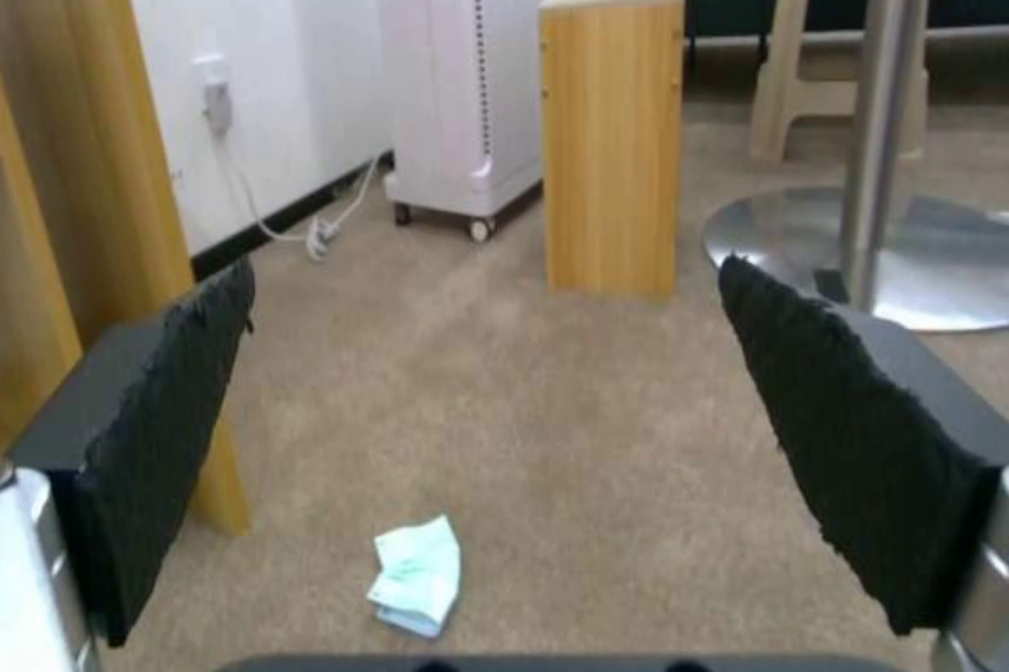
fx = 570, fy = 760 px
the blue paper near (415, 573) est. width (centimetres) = 9.4
